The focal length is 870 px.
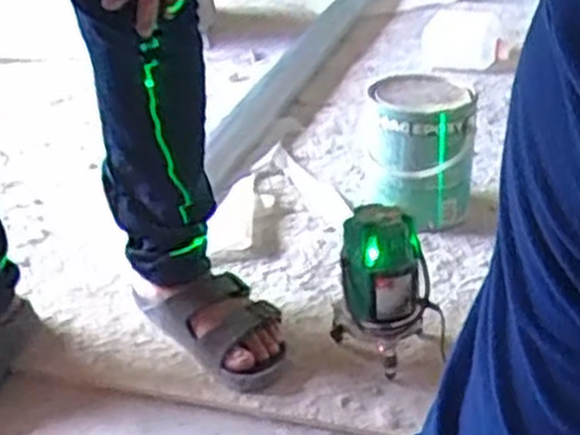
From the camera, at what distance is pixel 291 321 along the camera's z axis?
1.110m

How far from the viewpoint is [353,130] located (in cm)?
176.1

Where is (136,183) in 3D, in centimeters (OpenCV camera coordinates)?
(-18.1, -4.0, 107.3)

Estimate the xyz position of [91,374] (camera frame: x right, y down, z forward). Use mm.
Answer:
(-234, 187, 1058)

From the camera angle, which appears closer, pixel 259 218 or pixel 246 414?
pixel 246 414

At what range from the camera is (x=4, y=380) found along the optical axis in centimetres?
104.3

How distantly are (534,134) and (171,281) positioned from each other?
2.866 ft

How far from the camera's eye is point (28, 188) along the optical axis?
4.951 ft

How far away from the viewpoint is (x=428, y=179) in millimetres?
1304

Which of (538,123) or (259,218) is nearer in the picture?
(538,123)

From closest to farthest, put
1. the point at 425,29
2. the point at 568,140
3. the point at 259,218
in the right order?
the point at 568,140 → the point at 259,218 → the point at 425,29

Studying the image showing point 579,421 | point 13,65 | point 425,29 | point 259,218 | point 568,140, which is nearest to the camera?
point 568,140

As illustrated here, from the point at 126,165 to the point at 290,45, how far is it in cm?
145.1

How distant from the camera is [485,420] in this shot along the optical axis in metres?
0.336

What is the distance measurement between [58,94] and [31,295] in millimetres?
788

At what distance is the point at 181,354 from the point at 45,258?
330 millimetres

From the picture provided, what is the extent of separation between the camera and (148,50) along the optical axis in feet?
3.363

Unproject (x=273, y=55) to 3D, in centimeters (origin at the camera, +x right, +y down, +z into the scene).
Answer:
(-3.9, -40.6, 226.1)

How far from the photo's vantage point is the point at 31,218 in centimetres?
141.6

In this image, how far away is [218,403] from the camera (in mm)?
1010

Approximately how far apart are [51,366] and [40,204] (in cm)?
45.1

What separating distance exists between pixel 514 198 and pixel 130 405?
0.815m
